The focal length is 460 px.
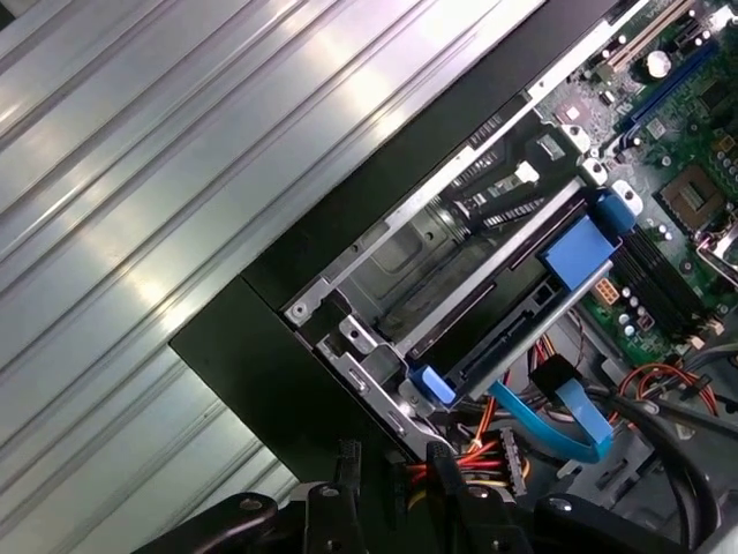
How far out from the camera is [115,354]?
1.068ft

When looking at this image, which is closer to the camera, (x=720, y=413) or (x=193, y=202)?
(x=193, y=202)

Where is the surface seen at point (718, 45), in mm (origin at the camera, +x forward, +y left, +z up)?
(345, -267, 181)

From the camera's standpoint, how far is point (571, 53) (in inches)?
7.01

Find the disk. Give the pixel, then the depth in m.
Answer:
(513, 317), 0.192 m

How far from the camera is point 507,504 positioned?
0.348ft

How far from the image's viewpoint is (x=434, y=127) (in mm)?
168

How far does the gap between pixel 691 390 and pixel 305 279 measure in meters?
0.289

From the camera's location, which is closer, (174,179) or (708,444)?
(708,444)

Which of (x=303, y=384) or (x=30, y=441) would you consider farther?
(x=30, y=441)

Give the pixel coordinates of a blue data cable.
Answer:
[586, 418]

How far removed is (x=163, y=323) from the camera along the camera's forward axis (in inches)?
12.95

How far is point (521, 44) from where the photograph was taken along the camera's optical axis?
0.562 ft

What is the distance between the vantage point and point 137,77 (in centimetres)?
32.5

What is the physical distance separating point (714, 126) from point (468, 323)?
30.5cm

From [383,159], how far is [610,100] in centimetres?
26.0

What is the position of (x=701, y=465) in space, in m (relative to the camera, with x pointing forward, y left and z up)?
(0.265, -0.195, -0.107)

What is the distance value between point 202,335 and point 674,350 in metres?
0.345

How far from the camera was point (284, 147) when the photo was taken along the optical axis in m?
0.336
